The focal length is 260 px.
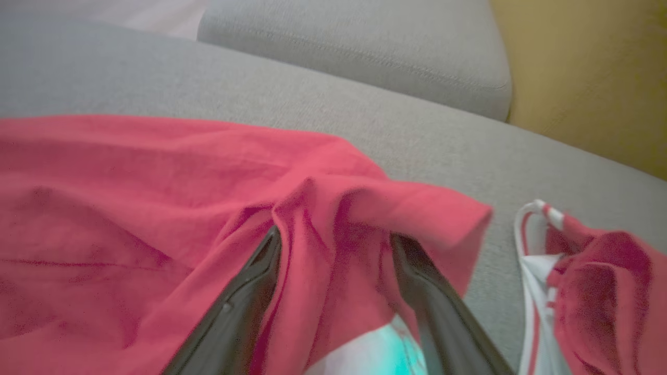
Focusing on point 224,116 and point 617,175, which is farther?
point 617,175

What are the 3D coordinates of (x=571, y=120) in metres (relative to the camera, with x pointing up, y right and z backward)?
(0.096, 0.335, -0.356)

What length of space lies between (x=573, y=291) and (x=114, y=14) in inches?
62.13

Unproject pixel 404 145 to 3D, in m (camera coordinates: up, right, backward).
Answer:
(0.038, 0.064, -0.235)

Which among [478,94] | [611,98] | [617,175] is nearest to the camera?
[617,175]

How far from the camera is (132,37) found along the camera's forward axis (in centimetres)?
29.1

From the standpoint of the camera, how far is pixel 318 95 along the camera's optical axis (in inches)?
10.40

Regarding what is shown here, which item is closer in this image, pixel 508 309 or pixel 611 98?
pixel 508 309

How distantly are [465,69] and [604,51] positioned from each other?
17.0 centimetres

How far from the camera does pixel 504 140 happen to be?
0.882ft

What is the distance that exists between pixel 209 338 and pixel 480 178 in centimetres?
23.1

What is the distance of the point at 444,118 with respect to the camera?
27.6 centimetres

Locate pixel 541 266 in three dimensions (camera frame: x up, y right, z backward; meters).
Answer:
(-0.051, 0.133, -0.163)

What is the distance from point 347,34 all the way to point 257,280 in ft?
1.43

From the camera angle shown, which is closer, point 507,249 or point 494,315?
point 494,315

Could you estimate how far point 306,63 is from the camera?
41.6cm

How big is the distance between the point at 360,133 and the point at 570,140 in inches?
13.75

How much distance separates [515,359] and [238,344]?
0.16 m

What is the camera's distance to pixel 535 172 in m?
0.24

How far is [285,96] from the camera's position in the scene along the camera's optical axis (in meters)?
0.26

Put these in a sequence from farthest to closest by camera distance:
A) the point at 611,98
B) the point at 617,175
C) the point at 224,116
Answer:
the point at 611,98 > the point at 617,175 > the point at 224,116

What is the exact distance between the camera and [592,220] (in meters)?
0.21

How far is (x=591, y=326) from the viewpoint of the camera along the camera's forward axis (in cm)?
12.7
